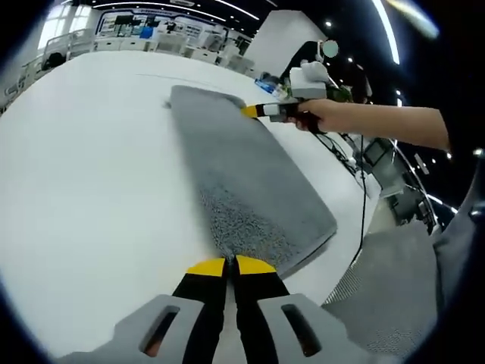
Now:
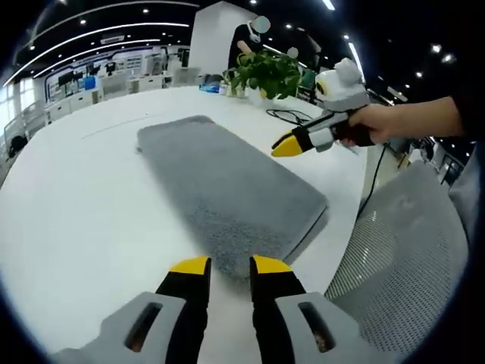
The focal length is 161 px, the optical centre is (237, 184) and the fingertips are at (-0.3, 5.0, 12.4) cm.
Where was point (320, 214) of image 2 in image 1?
[329, 236]
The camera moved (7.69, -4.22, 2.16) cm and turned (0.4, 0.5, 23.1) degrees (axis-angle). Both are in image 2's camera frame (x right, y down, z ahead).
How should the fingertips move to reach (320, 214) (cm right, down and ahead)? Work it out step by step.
In image 1: (329, 236)
Lens distortion: too large to triangulate
Depth by eye ≈ 20.3 cm
Right of the camera ≈ 11.8 cm
Down from the camera ≈ 4.2 cm
Offset = (right, down, depth) - fingertips = (11.8, 4.2, 20.3) - (-0.3, 5.0, 12.4) = (12.1, -0.8, 7.9) cm
Would the fingertips close on that exact spot? no
